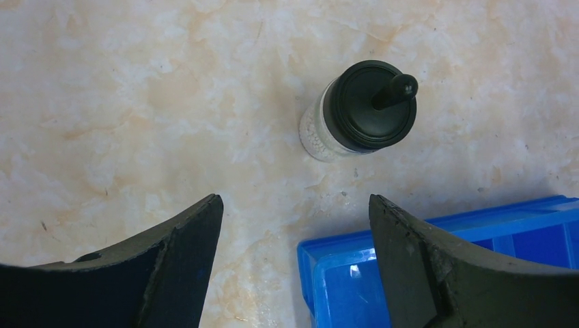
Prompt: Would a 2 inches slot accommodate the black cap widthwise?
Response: no

